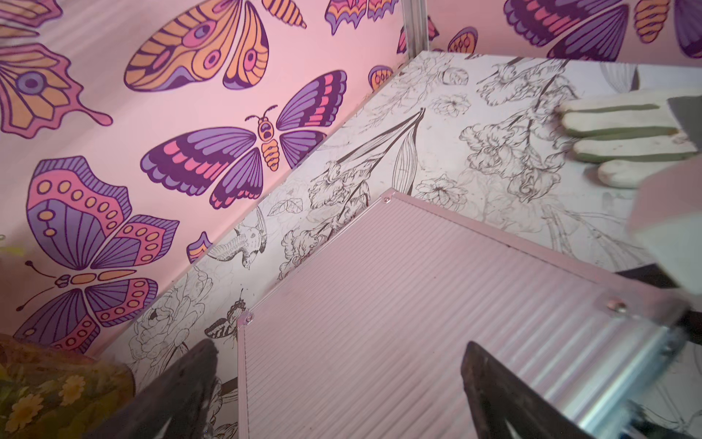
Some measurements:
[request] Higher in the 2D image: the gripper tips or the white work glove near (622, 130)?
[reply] the white work glove near (622, 130)
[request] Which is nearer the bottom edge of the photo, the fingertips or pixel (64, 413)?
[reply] pixel (64, 413)
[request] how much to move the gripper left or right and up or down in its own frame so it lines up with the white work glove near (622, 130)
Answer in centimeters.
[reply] right: 31.3 / up: 4.4
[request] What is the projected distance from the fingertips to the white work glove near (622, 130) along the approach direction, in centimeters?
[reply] 21.9
